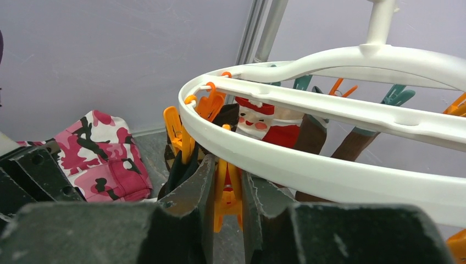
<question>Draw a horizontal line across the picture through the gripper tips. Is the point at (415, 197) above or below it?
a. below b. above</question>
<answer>a</answer>
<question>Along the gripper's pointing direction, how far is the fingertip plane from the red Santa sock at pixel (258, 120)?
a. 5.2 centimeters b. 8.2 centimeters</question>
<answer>b</answer>
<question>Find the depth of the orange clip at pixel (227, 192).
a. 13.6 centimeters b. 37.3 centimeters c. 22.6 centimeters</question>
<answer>a</answer>
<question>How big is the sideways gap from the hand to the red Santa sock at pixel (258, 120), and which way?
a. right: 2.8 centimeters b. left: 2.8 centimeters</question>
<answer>a</answer>
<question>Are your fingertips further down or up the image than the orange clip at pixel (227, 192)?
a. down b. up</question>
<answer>b</answer>
